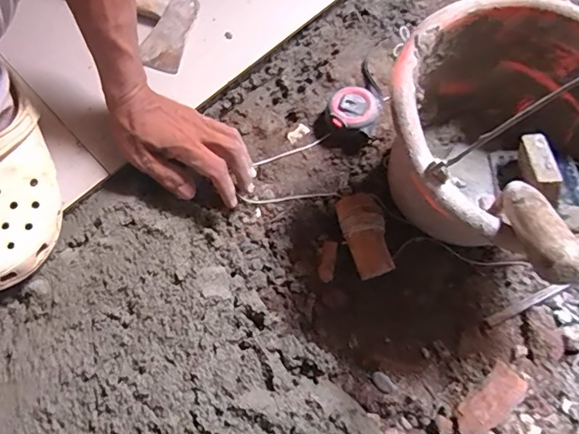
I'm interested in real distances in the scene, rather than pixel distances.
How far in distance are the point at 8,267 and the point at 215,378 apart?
0.22 metres

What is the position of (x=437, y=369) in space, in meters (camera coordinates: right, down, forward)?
(0.148, 0.157, 0.532)

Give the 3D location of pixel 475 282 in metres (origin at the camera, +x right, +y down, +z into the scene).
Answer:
(0.198, 0.071, 0.570)

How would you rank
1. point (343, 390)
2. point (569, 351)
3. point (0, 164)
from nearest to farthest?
1. point (0, 164)
2. point (343, 390)
3. point (569, 351)

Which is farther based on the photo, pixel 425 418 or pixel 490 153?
pixel 490 153

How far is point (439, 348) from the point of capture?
21.21 inches

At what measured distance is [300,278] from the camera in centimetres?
53.7

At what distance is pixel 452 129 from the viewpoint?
58.1 cm

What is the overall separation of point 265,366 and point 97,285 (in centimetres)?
18.8

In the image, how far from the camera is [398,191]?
1.955ft

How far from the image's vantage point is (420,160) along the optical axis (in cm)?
41.8

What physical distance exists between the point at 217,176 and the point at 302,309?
6.72 inches

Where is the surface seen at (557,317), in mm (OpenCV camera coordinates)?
(282, 108, 574)

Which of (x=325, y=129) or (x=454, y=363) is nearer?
(x=454, y=363)

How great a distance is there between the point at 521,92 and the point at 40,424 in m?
0.59

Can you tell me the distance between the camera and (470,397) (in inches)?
20.61

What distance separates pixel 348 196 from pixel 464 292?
0.16 meters

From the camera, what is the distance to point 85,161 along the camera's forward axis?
0.50m

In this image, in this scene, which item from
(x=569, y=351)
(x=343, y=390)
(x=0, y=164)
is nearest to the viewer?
(x=0, y=164)

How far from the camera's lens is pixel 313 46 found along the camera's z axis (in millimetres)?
637

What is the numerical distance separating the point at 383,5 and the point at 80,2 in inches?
16.19

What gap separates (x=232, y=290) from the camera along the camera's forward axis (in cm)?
50.0
